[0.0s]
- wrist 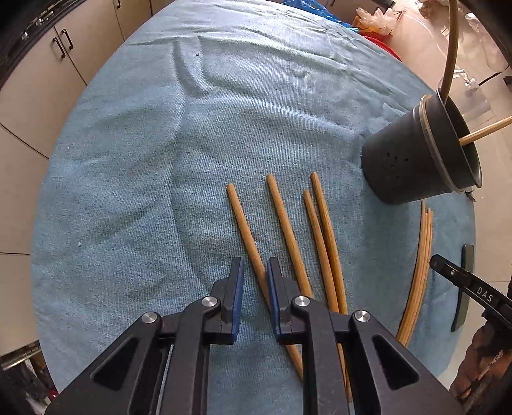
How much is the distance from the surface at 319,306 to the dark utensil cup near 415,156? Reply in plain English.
Straight-line distance, the surface at 319,306 to the dark utensil cup near 415,156: 12.1 centimetres.
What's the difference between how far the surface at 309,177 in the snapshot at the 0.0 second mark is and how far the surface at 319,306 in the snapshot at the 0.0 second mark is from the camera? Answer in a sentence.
The depth of the surface at 309,177 in the snapshot at the 0.0 second mark exceeds that of the surface at 319,306 in the snapshot at the 0.0 second mark by 7.4 centimetres.
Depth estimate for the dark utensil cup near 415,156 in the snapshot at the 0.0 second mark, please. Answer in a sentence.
From the lens, the dark utensil cup near 415,156 in the snapshot at the 0.0 second mark is about 10.0 centimetres away.
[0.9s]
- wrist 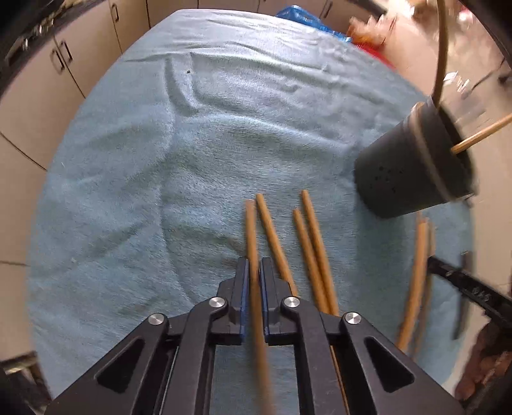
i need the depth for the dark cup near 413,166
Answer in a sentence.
The depth of the dark cup near 413,166 is 9.8 centimetres.
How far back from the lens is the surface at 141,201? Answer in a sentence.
Looking through the camera, the surface at 141,201 is about 12.5 centimetres away.
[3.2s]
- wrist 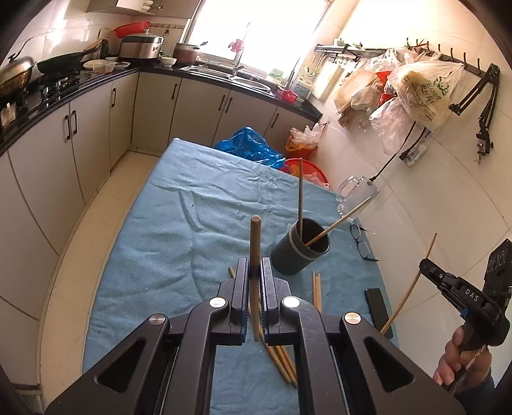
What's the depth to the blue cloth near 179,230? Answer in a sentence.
The blue cloth near 179,230 is at a depth of 35.7 centimetres.
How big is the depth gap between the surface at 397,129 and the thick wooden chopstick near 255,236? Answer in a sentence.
Behind the thick wooden chopstick near 255,236, at a greater camera distance, sits the surface at 397,129, by 49.7 centimetres.
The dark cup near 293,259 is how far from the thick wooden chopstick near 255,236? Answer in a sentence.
The real-world distance between the thick wooden chopstick near 255,236 and the dark cup near 293,259 is approximately 25.8 centimetres.
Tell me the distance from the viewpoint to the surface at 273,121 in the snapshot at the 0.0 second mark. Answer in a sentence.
The surface at 273,121 in the snapshot at the 0.0 second mark has a depth from the camera of 15.0 centimetres.
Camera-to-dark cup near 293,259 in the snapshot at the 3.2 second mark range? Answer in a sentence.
The distance from the camera to the dark cup near 293,259 in the snapshot at the 3.2 second mark is 35.1 centimetres.
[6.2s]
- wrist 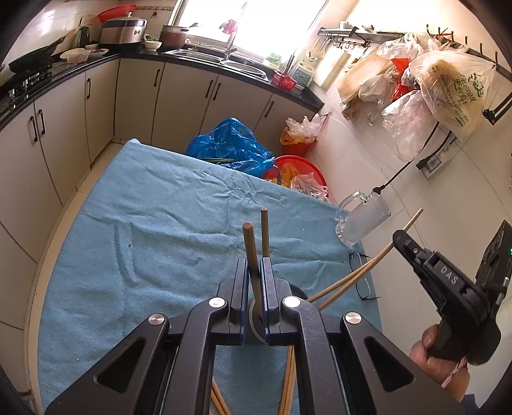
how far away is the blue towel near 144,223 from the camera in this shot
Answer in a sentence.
Seen from the camera, the blue towel near 144,223 lies at a depth of 30.0 centimetres.
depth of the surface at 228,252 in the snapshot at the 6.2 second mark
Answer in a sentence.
The estimated depth of the surface at 228,252 in the snapshot at the 6.2 second mark from the camera is 34.3 centimetres.
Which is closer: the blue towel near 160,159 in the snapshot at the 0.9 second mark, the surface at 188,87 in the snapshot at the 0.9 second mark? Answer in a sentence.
Between the surface at 188,87 in the snapshot at the 0.9 second mark and the blue towel near 160,159 in the snapshot at the 0.9 second mark, the nearer to the camera turns out to be the blue towel near 160,159 in the snapshot at the 0.9 second mark.
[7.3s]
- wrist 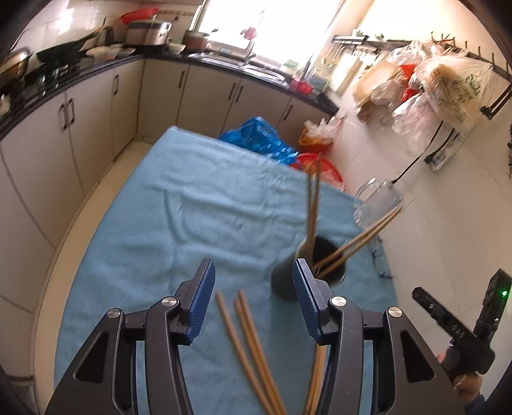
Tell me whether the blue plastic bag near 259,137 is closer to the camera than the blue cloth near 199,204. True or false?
false
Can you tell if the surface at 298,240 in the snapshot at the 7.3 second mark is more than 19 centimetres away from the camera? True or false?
true
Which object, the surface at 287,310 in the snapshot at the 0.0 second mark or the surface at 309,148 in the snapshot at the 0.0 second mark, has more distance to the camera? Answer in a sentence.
Between the surface at 287,310 in the snapshot at the 0.0 second mark and the surface at 309,148 in the snapshot at the 0.0 second mark, the more distant from the lens is the surface at 309,148 in the snapshot at the 0.0 second mark.
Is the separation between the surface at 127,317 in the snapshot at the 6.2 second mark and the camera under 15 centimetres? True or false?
false
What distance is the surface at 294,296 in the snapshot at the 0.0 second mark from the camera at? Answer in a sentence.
The photo places the surface at 294,296 in the snapshot at the 0.0 second mark at a depth of 8.3 centimetres.
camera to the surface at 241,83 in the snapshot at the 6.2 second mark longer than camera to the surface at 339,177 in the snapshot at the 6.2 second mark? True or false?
true
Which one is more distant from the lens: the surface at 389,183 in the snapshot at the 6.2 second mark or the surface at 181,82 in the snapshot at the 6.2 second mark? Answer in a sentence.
Of the surface at 389,183 in the snapshot at the 6.2 second mark and the surface at 181,82 in the snapshot at the 6.2 second mark, the one sitting further away is the surface at 181,82 in the snapshot at the 6.2 second mark.
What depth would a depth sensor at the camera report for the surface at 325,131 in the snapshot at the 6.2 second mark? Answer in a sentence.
The distance between the camera and the surface at 325,131 in the snapshot at the 6.2 second mark comes out to 105.8 centimetres.
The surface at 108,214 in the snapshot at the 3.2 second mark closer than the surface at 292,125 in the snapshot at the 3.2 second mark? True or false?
true
